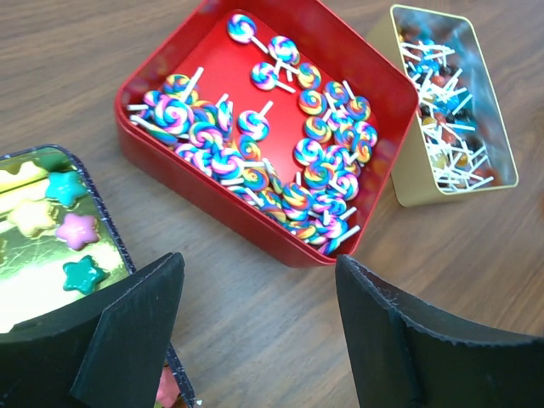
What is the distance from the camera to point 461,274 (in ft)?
1.112

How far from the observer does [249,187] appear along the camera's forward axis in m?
0.246

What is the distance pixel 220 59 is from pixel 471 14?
0.376 metres

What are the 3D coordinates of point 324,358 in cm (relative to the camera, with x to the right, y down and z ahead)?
(3.8, 12.2, 26.6)

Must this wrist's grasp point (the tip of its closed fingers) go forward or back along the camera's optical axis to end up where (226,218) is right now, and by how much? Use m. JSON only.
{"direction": "forward", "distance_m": 0.094}

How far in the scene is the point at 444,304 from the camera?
0.323 metres

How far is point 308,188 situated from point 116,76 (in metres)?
0.175

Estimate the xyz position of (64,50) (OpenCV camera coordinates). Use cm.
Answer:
(-15.8, -11.5, 24.2)

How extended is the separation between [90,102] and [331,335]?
0.851ft

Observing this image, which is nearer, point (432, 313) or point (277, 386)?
point (432, 313)

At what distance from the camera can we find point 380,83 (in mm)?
302

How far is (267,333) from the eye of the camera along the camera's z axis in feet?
0.830

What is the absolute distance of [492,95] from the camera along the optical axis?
1.124ft

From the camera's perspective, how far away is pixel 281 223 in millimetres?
248

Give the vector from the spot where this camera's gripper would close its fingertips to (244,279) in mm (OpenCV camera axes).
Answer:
(-17, 31, 107)

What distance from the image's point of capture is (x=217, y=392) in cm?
23.2

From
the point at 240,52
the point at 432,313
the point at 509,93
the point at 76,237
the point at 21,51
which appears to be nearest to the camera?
the point at 432,313

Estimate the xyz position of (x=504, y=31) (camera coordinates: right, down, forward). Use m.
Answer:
(0.324, -0.251, 0.467)

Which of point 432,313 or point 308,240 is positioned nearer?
point 432,313

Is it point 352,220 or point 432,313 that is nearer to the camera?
point 432,313

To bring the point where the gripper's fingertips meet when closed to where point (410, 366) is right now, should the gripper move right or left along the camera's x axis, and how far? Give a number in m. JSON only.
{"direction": "right", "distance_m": 0.037}

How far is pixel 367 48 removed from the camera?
27.8 centimetres

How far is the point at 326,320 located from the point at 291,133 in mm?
164

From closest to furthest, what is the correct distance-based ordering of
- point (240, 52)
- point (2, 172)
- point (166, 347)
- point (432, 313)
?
point (432, 313) < point (166, 347) < point (2, 172) < point (240, 52)

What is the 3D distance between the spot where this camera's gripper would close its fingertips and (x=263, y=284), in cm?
11.8

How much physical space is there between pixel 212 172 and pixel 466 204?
0.933ft

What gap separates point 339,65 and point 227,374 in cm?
27.9
